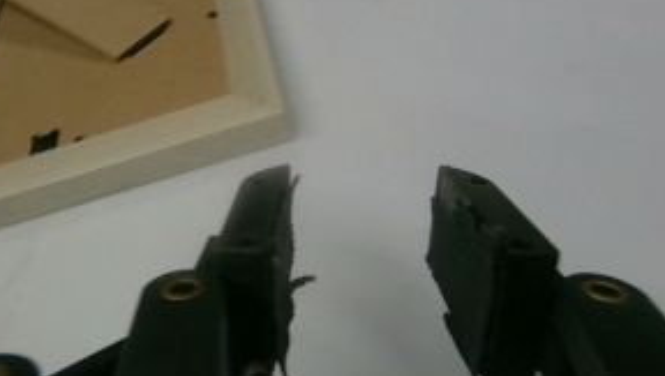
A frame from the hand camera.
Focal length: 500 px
- Give me the depth of the point at (x=301, y=351). [mm] A rough figure will do. Leave out the unit.
= 175
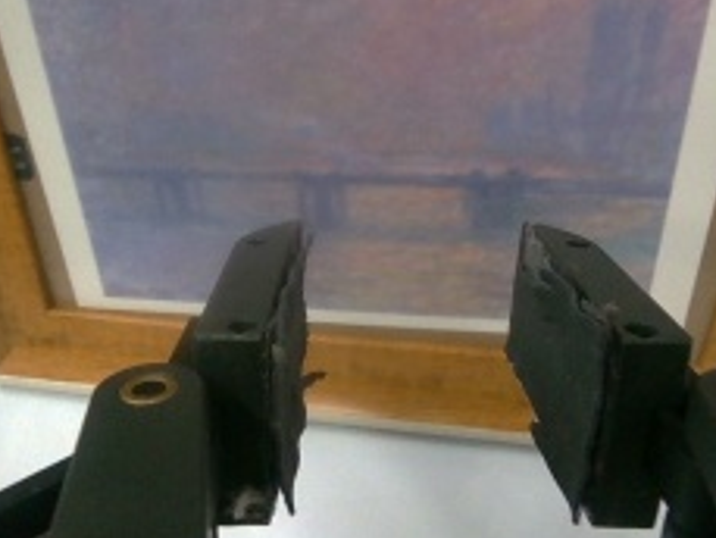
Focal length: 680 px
- Give me the depth of the point at (x=201, y=208). [mm] A rough figure will do. Leave out the unit.
= 189
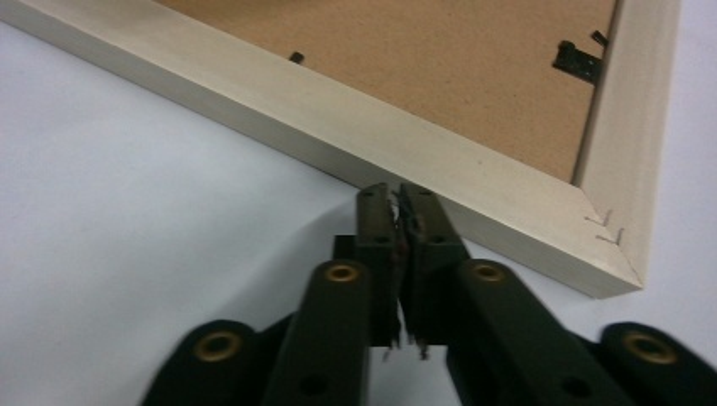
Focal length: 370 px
- Give me the depth of the point at (x=491, y=100). [mm] A rough figure will do. Leave out the unit.
= 148
